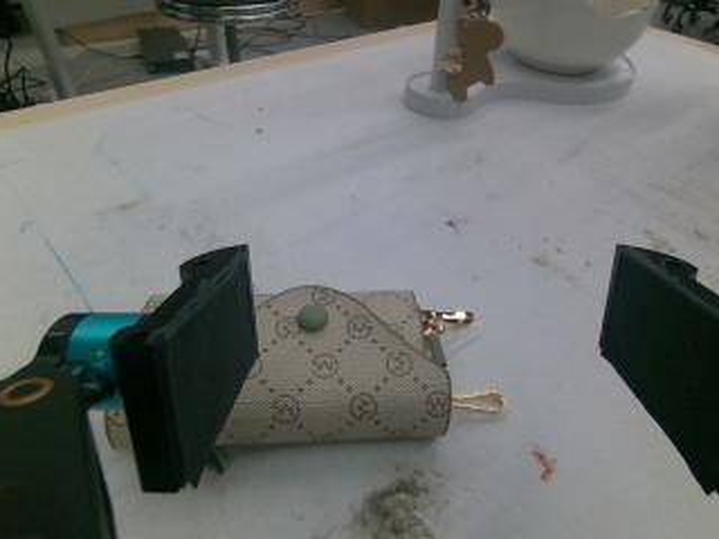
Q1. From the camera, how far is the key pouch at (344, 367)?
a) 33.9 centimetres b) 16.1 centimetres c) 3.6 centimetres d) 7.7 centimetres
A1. b)

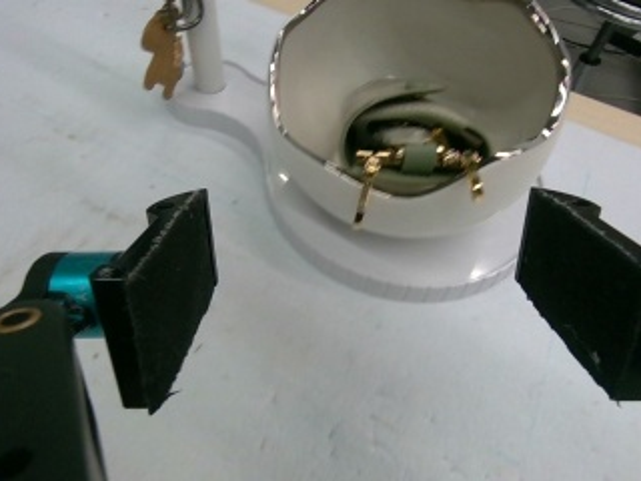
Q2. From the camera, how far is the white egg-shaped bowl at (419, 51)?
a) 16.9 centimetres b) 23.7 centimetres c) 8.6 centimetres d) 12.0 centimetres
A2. b)

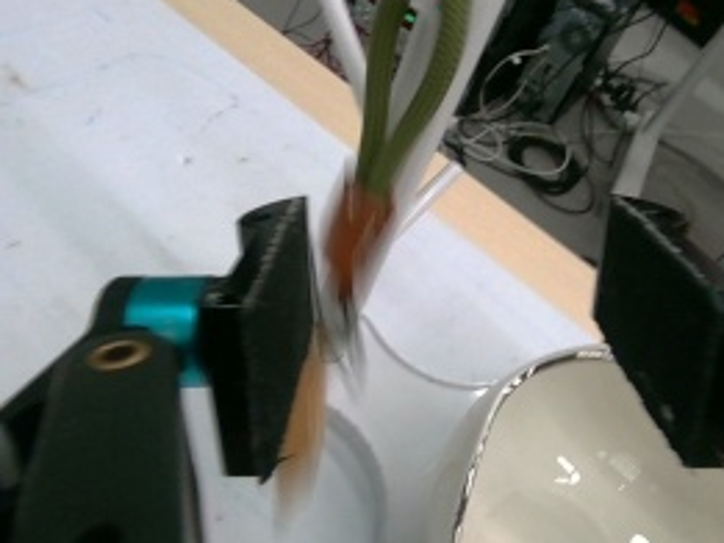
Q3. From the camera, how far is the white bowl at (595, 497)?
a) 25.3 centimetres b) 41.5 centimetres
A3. a)

